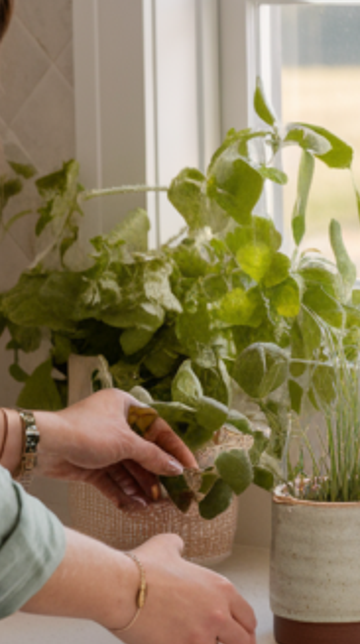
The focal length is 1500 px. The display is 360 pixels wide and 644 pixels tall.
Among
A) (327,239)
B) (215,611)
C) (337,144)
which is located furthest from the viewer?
(327,239)

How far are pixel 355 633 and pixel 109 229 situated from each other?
1.94 feet

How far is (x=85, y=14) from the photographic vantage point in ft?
5.46

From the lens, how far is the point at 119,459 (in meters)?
1.33

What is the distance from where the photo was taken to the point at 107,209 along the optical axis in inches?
65.9

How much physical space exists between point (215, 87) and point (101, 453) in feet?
1.89

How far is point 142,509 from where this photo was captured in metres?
1.44

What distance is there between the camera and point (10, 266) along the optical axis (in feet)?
5.86

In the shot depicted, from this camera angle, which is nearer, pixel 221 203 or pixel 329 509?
pixel 329 509

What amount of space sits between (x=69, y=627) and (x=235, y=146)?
0.52 meters

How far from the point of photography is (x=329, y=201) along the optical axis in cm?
172

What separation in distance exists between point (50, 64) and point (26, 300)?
1.05 feet

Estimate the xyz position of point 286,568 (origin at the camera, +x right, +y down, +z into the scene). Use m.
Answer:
(0.09, 0.21, 1.29)

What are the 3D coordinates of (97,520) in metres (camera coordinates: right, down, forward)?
(-0.08, 0.20, 1.53)

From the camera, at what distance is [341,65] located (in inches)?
66.1

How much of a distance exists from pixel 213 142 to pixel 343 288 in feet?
1.15

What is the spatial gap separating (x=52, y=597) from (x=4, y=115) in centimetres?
89

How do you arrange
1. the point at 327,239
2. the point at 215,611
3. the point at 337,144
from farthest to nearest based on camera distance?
the point at 327,239, the point at 337,144, the point at 215,611

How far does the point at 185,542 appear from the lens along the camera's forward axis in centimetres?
153

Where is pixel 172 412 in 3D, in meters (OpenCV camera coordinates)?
(-0.01, 0.09, 1.42)

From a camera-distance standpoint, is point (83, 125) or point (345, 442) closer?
point (345, 442)

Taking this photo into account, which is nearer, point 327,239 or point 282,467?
point 282,467

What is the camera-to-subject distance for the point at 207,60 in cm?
171
